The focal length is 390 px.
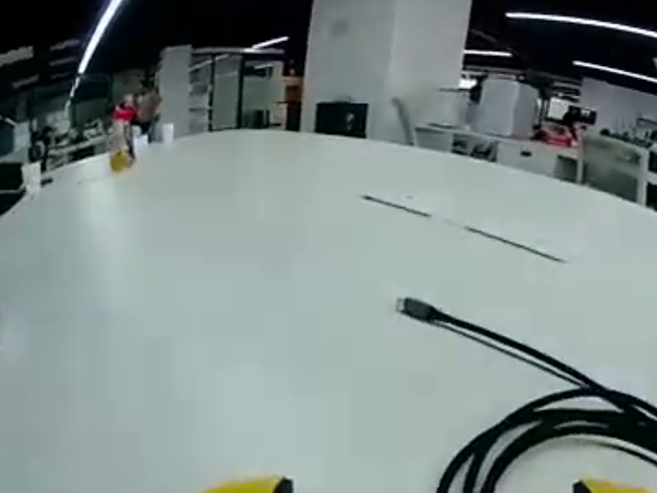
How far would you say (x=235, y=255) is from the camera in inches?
14.28

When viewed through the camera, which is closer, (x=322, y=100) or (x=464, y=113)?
(x=464, y=113)

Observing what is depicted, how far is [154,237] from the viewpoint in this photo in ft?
1.40

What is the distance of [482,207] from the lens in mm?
536

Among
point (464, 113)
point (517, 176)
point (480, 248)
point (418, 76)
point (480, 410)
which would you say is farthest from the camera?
point (418, 76)

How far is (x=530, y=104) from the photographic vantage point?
231.3cm

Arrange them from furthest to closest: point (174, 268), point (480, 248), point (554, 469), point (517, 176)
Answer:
point (517, 176) → point (480, 248) → point (174, 268) → point (554, 469)

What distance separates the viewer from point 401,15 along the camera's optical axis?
111.23 inches

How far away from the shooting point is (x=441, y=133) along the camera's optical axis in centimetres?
260.5

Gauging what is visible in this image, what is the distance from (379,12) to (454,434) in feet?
11.30

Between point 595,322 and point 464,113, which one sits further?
point 464,113

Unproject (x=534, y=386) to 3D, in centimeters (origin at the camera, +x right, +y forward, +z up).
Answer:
(11.1, 18.2, -7.6)

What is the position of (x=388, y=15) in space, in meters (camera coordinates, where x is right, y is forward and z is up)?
(0.352, 2.821, 1.938)

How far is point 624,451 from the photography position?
12.7 cm

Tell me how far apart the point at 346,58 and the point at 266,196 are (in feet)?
10.21

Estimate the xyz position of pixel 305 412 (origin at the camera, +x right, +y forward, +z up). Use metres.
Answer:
(-0.014, 0.176, -0.078)

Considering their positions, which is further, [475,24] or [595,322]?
[475,24]

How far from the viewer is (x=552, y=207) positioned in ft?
1.90

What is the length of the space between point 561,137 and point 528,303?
3.04 meters

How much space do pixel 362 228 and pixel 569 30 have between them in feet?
19.78

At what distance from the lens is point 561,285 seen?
0.986ft

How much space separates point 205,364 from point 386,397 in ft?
0.35

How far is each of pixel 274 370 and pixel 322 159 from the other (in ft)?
2.50
